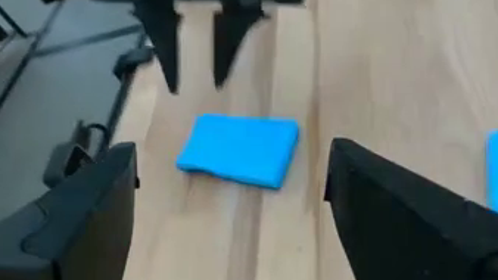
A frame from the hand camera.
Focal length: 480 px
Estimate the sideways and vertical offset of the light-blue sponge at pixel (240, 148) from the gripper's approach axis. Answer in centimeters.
right by 4.1 centimetres, then down by 15.1 centimetres
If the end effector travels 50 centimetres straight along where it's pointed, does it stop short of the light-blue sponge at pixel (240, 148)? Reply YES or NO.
NO
